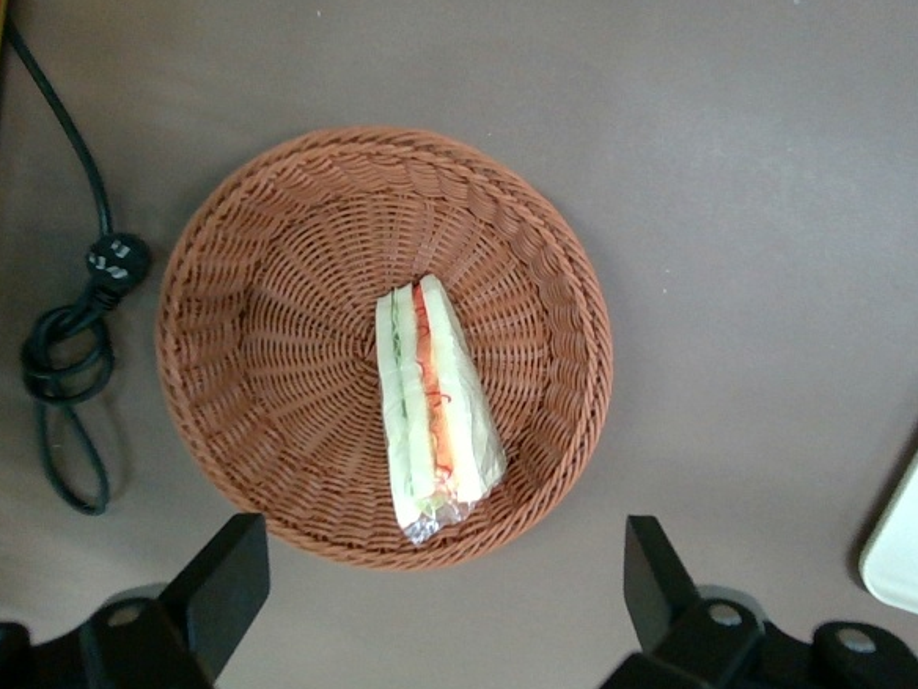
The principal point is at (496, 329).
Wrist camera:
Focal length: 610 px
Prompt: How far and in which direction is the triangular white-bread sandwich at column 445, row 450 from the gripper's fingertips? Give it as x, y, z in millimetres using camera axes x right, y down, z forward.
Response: (-16, 14, 173)

